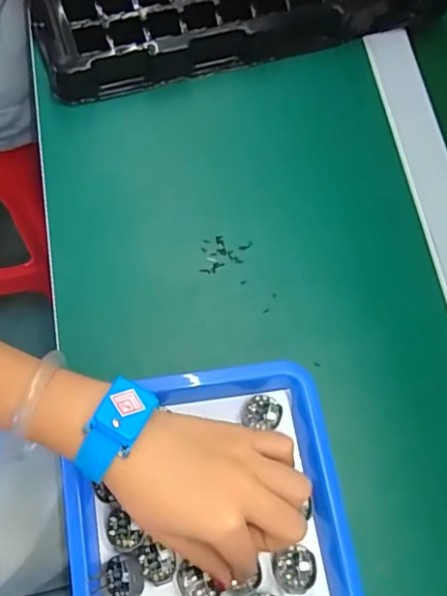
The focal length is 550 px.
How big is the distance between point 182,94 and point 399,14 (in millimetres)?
205

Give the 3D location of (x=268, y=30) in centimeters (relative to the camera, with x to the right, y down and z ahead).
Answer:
(3.6, -22.4, 49.0)

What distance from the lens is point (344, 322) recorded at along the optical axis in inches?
16.90

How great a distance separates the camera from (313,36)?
50.6cm

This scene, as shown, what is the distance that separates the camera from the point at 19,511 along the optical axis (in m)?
0.453

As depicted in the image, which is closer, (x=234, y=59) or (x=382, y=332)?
(x=382, y=332)

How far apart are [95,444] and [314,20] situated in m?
0.408

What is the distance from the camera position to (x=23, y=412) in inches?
11.59

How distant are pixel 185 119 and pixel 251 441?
29.1 cm

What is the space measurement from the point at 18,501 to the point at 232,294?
0.860 feet

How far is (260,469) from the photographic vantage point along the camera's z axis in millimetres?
301

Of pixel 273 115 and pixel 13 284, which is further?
pixel 13 284

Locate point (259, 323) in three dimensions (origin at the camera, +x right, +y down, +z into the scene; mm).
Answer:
(26, 21, 418)

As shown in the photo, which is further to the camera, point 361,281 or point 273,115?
point 273,115

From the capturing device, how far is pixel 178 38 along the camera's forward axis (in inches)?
18.36

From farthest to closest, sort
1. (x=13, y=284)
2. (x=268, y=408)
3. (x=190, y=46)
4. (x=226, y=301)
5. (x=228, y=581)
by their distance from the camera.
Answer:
(x=13, y=284)
(x=190, y=46)
(x=226, y=301)
(x=268, y=408)
(x=228, y=581)

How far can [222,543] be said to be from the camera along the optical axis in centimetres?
28.0

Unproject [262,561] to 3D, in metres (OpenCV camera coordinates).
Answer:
(0.025, 0.169, 0.341)

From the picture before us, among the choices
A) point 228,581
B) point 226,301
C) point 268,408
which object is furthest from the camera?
point 226,301

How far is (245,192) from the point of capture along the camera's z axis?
0.459m

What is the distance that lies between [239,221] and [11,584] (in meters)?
0.380

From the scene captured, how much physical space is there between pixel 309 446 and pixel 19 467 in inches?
10.26

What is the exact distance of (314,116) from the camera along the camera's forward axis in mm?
490
